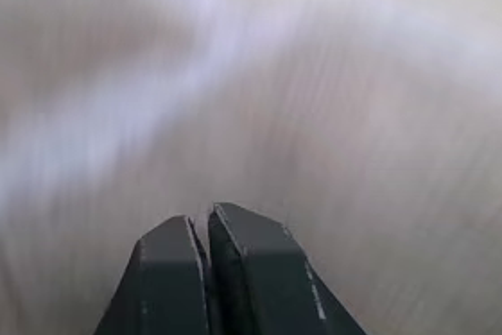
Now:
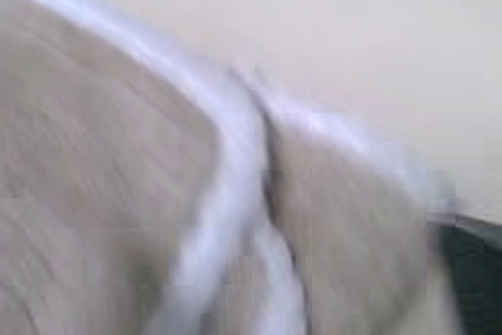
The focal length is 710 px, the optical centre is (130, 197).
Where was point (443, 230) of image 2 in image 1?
on the gripper
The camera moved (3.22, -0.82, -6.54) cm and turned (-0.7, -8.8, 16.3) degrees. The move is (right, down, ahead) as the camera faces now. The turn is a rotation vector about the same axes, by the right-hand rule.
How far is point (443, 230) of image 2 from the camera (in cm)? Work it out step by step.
Same point in image 1: it moves with the camera, so can't triangulate
Depth by eye ≈ 9.8 cm
